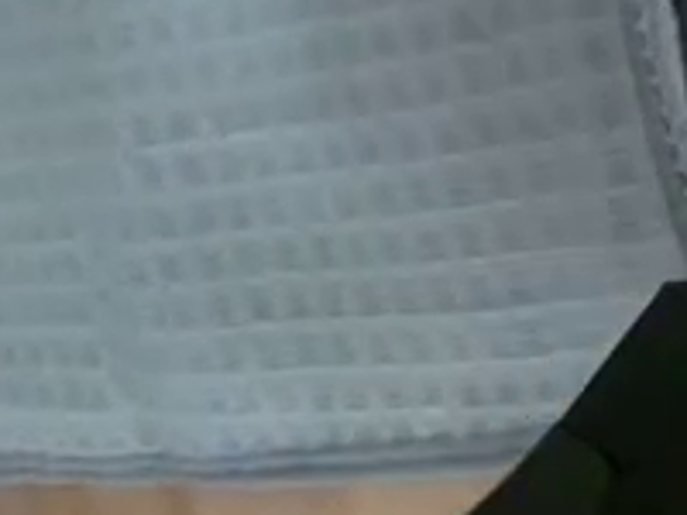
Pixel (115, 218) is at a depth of 21cm.
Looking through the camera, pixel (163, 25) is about 19cm away.
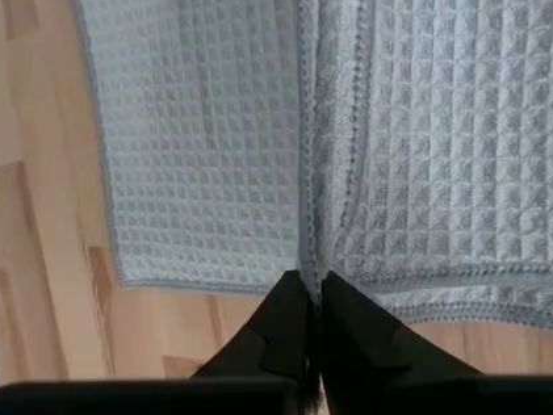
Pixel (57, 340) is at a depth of 29cm.
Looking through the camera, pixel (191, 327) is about 23cm away.
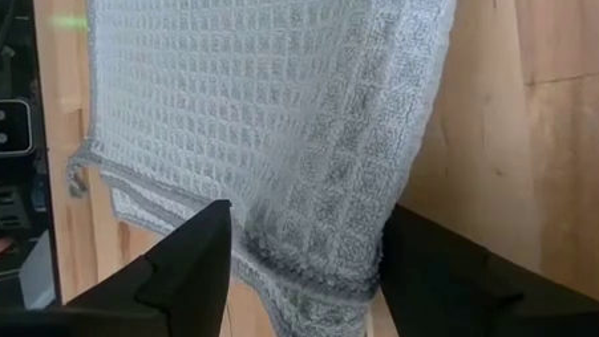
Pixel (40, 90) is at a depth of 35cm.
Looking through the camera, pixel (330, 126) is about 10cm away.
